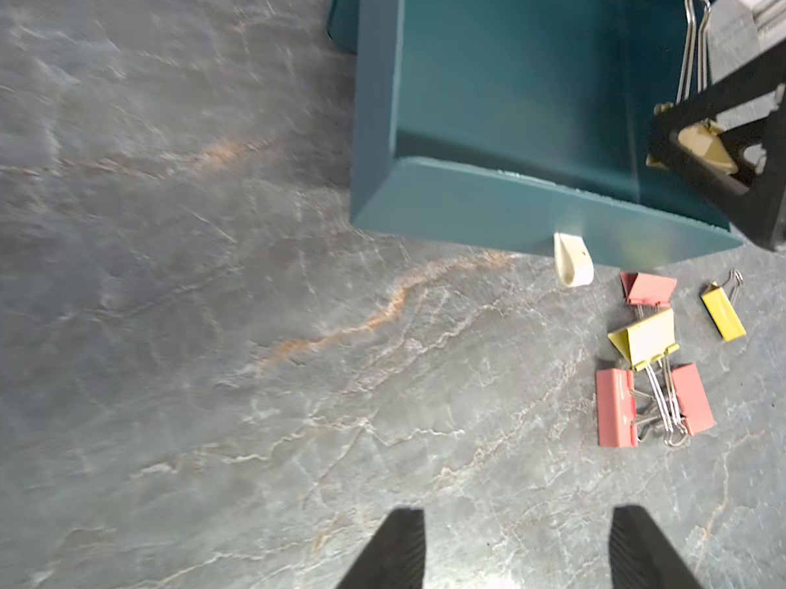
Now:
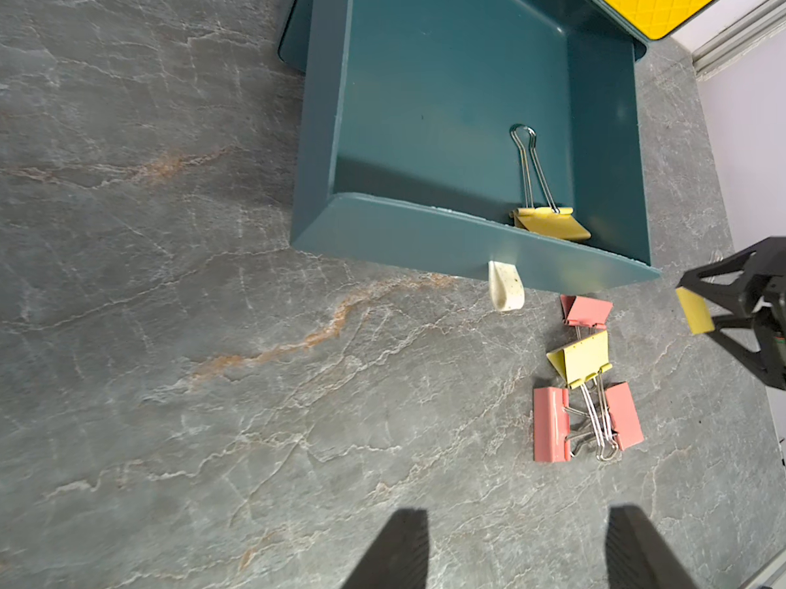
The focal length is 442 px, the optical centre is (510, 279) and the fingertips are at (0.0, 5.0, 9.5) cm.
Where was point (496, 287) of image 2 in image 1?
[563, 260]
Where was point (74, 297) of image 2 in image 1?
[148, 284]
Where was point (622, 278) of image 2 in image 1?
[688, 249]
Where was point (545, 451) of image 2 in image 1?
[610, 436]
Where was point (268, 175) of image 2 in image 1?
[324, 157]
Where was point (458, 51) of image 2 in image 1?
[511, 13]
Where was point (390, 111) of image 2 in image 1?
[444, 81]
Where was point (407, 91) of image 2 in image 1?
[461, 58]
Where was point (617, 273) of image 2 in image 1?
[685, 243]
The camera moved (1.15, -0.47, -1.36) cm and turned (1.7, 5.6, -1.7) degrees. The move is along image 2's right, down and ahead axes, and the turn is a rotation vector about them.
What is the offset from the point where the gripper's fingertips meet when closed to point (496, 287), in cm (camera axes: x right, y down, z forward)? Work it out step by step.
In image 1: (563, 260)
Lens distortion: small
With the camera's turn undone = (563, 260) rotated by (-1.7, -5.6, 1.7) degrees = (520, 274)
Disparity in x = 520 - 496 = 24 px
Pixels from centre = 520 - 510 = 10 px
Depth = (focal length * move right - pixels from centre * move ahead) / disparity = (442 * 1.15 - 10 * (-1.36)) / 24 = (508.3 - (-13.6)) / 24 = 521.9 / 24 = 21.7 cm
Right of the camera = (x - centre x) * depth / focal length = (496 - 510) * 21.7 / 442 = -0.7 cm
Down from the camera = (y - centre y) * depth / focal length = (287 - 279) * 21.7 / 442 = 0.4 cm
Offset = (right, down, depth) - fingertips = (-0.7, 0.4, 21.7) - (0.0, 5.0, 9.5) = (-0.7, -4.6, 12.2) cm
If I closed now, would that point be between the fingertips? no
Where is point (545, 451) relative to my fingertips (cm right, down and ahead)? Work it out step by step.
In image 1: (610, 436)
Lens distortion: small, but non-square pixels can throw off triangulation
Depth by eye ≈ 33.2 cm
Right of the camera ≈ 2.6 cm
Down from the camera ≈ 12.1 cm
Offset = (right, down, depth) - fingertips = (2.6, 12.1, 33.2) - (0.0, 5.0, 9.5) = (2.6, 7.1, 23.7) cm
If I closed now, would that point be between the fingertips? no
